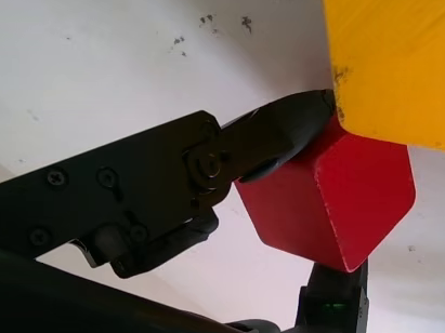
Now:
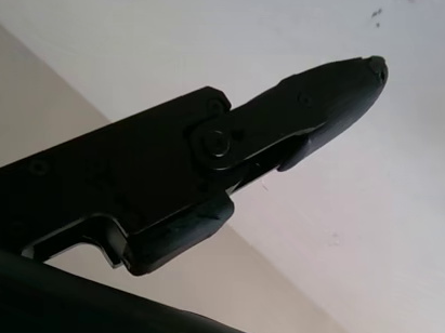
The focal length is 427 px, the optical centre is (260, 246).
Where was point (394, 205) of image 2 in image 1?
[246, 237]
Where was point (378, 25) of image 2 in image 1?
[184, 54]
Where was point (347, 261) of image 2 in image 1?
[211, 274]
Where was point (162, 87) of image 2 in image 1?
out of view
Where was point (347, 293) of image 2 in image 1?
[218, 299]
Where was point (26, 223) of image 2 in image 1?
on the gripper
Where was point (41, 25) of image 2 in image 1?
out of view
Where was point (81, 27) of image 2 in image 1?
out of view
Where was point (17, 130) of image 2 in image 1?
out of view
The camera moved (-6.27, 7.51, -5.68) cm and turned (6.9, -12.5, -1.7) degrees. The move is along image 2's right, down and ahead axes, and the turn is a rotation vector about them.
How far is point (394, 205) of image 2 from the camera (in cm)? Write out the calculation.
Same point in image 1: (246, 237)
Lens distortion: small
Corrected for the turn = (246, 237) rotated by (-6.9, 12.5, 1.7) degrees = (340, 290)
Disparity in y = 290 - 205 = 85 px
Pixels from centre = 290 - 246 = 44 px
Depth = (focal length * move down - pixels from centre * move ahead) / disparity = (427 * 7.51 - 44 * (-5.68)) / 85 = (3206.77 - (-249.92)) / 85 = 3456.69 / 85 = 40.7 cm
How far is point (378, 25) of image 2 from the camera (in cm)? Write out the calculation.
Same point in image 1: (184, 54)
Lens distortion: small
Corrected for the turn = (184, 54) rotated by (-6.9, 12.5, 1.7) degrees = (284, 114)
Disparity in x = 284 - 378 = -94 px
Pixels from centre = 284 - 260 = 24 px
Depth = (focal length * move right - pixels from centre * move ahead) / disparity = (427 * (-6.27) - 24 * (-5.68)) / (-94) = (-2677.29 - (-136.32)) / (-94) = -2540.97 / (-94) = 27.0 cm
